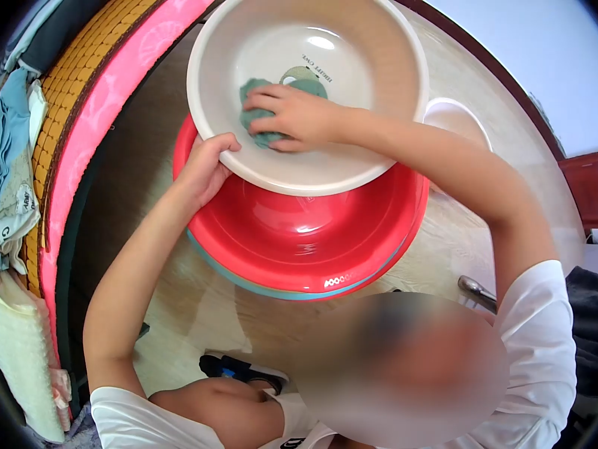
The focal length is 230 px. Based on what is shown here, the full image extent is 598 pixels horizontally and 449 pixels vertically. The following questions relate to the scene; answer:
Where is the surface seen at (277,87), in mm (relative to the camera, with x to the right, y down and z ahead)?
(-35, -208, 303)

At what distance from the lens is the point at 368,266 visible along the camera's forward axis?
0.34 metres

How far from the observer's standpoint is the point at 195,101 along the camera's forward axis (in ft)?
0.82

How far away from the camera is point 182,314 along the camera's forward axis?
0.60 m

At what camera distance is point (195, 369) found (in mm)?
572

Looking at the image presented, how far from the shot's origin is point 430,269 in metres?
0.65

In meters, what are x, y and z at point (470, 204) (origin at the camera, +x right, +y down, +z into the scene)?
(0.202, -0.024, 0.214)

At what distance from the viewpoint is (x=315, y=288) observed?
323 mm

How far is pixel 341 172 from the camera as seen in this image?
39.4 cm

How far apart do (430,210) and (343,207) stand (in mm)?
368

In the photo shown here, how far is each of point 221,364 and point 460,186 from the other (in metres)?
0.73

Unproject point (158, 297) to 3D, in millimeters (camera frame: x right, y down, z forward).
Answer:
(-451, 233, 607)

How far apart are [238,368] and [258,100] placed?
694 millimetres

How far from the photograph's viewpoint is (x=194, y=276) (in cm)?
64.1

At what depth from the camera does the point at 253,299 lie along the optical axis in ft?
2.14
